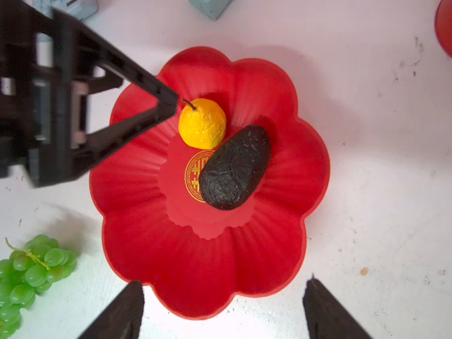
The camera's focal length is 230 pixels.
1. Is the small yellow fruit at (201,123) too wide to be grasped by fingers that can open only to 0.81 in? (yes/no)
Yes
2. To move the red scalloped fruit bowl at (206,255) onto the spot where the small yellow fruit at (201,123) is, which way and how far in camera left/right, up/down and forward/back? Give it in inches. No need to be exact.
Left by 0 in, then up by 5 in, then back by 1 in
